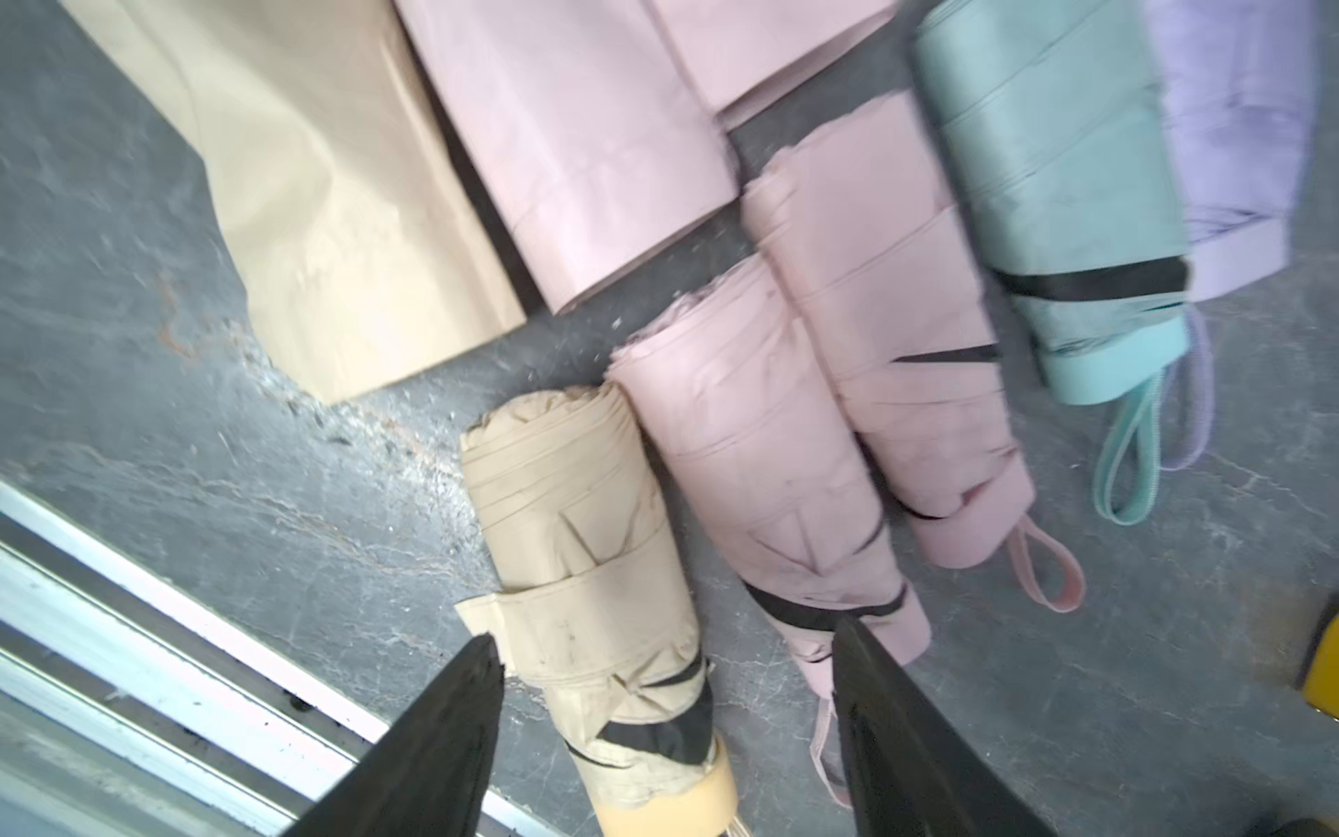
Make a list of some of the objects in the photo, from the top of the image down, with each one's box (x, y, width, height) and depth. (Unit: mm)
pink folded umbrella: [398, 0, 340, 312]; 129 mm
beige folded umbrella: [63, 0, 461, 402]; 130 mm
teal folded umbrella: [916, 0, 273, 525]; 162 mm
pink folded umbrella: [649, 0, 247, 128]; 158 mm
pink folded umbrella: [743, 92, 341, 520]; 146 mm
pink folded umbrella: [607, 257, 323, 524]; 140 mm
beige folded umbrella: [457, 384, 280, 453]; 137 mm

